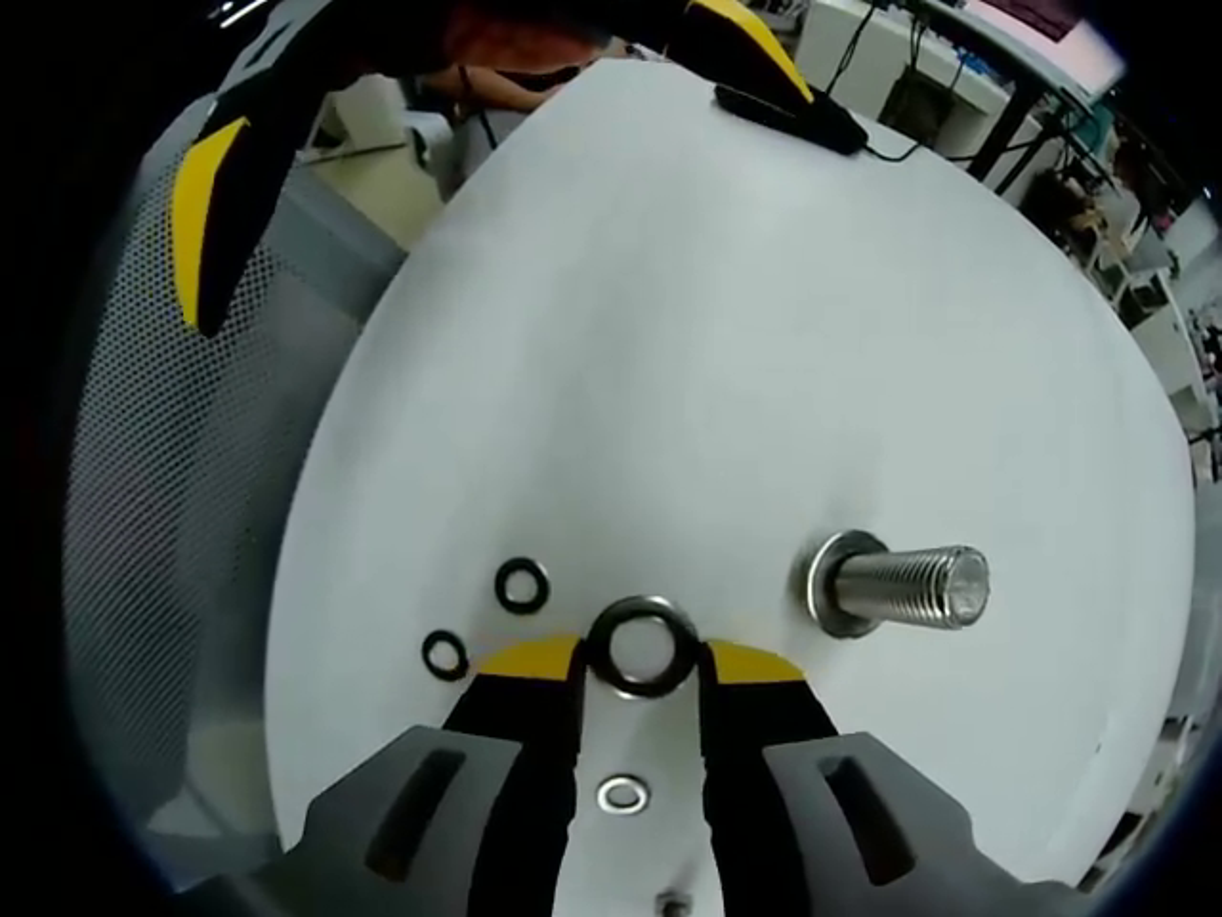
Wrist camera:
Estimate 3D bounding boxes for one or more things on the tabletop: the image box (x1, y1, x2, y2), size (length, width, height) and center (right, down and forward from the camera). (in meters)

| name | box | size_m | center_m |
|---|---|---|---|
| silver threaded bolt | [796, 531, 989, 638] | [0.034, 0.029, 0.066] | [0.071, 0.036, 0.090] |

